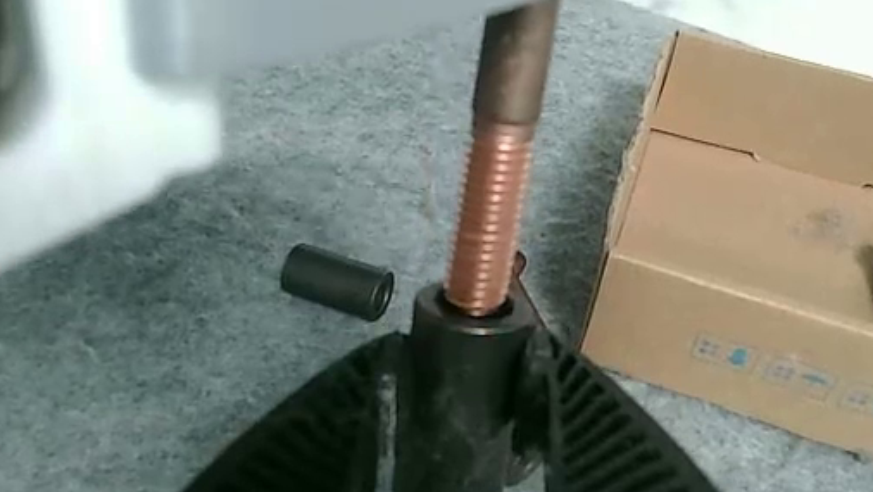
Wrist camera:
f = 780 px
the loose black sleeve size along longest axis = 3.6 cm
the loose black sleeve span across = 1.7 cm
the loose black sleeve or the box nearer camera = the box
